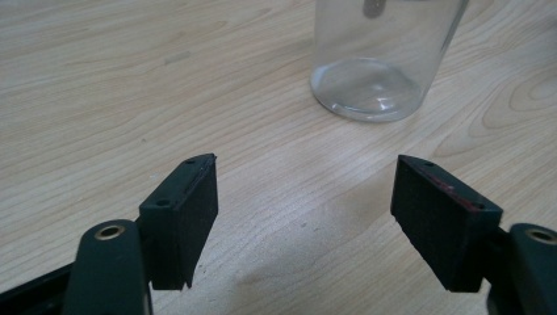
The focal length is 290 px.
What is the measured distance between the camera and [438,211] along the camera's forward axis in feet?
0.245

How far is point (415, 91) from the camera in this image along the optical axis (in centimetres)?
17.0

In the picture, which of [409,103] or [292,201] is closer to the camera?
[292,201]

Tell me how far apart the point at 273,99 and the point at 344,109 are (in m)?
0.050

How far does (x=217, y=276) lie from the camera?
12.3 centimetres

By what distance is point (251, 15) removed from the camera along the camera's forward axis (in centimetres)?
28.2

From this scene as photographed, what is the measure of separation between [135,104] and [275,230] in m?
0.136

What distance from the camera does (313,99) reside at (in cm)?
19.8

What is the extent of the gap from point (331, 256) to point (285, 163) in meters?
0.057

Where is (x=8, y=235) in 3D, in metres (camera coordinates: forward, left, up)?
(0.137, 0.131, -0.038)

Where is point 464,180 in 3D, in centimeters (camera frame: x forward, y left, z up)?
(15.2, -10.0, -1.2)

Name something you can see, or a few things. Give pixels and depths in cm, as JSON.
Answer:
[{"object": "mug", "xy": [373, 72], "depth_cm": 15.8}]

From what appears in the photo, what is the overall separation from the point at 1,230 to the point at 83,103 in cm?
9.6

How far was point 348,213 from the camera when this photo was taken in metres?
0.141

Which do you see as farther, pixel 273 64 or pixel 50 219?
pixel 273 64

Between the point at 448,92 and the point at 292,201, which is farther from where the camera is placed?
the point at 448,92

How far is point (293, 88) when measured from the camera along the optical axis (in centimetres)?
20.6

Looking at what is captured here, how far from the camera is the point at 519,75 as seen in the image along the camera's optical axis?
21.1cm
